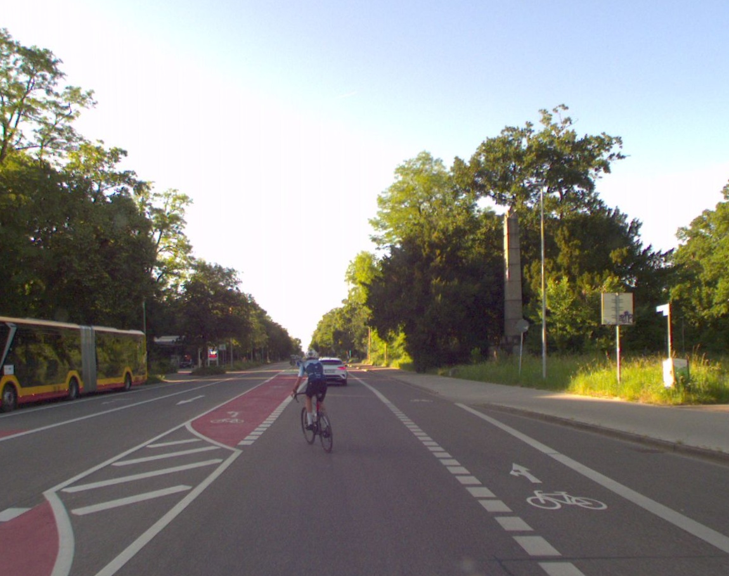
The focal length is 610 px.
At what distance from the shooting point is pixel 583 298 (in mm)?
42138

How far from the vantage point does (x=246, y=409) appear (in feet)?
56.2

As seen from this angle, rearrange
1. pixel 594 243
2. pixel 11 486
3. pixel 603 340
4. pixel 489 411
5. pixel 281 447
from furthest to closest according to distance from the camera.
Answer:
1. pixel 594 243
2. pixel 603 340
3. pixel 489 411
4. pixel 281 447
5. pixel 11 486

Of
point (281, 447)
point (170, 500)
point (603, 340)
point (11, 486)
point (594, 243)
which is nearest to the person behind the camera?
point (170, 500)

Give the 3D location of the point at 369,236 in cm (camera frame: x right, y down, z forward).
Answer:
(28, -485, 6126)

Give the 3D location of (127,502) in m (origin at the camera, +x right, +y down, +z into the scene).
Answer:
(-2.55, 2.26, 6.24)

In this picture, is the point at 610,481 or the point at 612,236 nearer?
the point at 610,481

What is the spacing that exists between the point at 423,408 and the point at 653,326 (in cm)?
2895

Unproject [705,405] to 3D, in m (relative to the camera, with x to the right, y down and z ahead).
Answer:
(8.84, 3.06, 16.34)

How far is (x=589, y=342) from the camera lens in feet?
131

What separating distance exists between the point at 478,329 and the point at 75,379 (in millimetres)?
31529

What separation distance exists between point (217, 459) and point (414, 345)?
40256 millimetres

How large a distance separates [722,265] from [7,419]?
72.1m

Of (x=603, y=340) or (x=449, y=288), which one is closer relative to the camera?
(x=603, y=340)

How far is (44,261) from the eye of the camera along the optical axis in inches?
1381

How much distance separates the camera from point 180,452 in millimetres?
9651

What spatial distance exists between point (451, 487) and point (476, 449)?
321 cm

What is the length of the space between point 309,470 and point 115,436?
5557 mm

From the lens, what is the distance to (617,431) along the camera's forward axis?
1227 centimetres

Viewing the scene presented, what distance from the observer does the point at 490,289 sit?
47.0 m

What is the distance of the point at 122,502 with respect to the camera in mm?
6207

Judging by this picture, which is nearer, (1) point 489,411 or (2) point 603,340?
(1) point 489,411

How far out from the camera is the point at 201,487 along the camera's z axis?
22.9 feet
